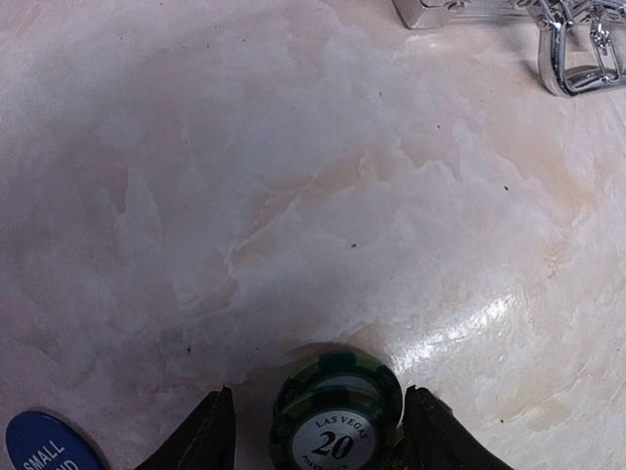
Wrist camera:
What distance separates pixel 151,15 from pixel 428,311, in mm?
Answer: 143 millimeters.
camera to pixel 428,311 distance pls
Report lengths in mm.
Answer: 107 millimeters.
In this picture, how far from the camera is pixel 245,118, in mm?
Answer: 102 millimeters.
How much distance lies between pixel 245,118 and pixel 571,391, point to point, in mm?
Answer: 175 millimeters.
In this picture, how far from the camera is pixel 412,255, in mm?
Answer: 107 millimeters.
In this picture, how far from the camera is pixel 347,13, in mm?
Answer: 107 millimeters.
